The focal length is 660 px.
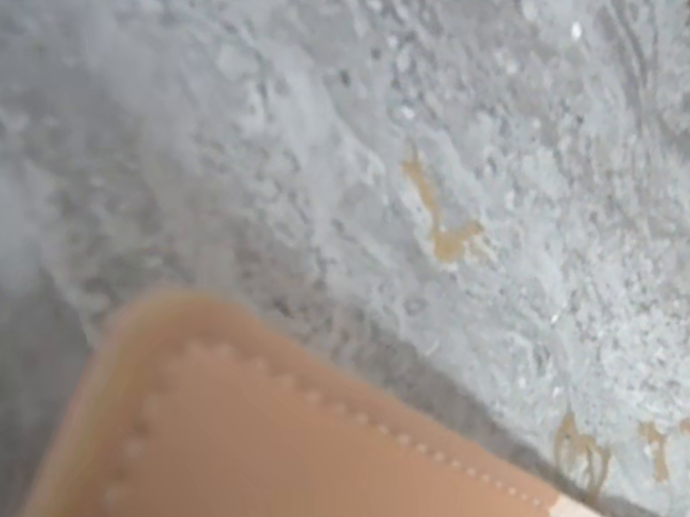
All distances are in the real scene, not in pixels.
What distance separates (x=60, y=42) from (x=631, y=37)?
0.08 meters

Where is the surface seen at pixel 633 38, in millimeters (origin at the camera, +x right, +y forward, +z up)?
(45, 104, 32)

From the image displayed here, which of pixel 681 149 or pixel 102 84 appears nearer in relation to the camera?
pixel 102 84

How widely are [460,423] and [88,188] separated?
49mm

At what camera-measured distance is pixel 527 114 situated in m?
0.10

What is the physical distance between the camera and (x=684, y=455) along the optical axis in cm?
10.6

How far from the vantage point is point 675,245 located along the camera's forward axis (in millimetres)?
107

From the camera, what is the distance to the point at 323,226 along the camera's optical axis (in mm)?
82

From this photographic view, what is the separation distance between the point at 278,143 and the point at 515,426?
1.86 inches

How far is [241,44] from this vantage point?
80mm

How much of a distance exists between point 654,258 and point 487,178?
3.6 centimetres

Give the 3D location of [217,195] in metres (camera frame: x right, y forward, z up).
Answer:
(-0.012, 0.078, 0.005)

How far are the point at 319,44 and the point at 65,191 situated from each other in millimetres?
31

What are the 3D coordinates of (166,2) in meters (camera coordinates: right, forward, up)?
(-0.016, 0.077, 0.022)

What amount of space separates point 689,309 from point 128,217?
88 mm

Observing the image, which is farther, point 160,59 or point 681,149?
point 681,149

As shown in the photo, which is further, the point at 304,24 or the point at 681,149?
the point at 681,149

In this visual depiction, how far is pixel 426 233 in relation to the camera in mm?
88

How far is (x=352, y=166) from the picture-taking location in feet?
0.28

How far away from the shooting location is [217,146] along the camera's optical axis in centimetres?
7.8

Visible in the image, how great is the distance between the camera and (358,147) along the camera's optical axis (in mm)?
85
